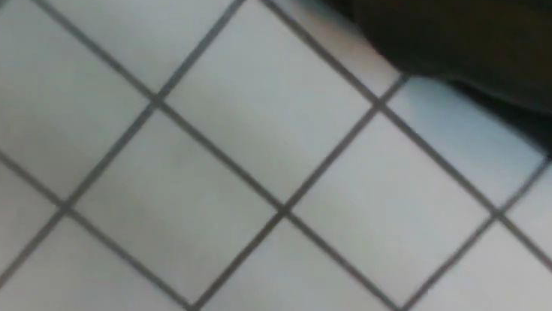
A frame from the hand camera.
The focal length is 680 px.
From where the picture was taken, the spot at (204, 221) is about 203 mm away.
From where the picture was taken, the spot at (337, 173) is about 205 mm away.
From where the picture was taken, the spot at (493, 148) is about 207 mm away.
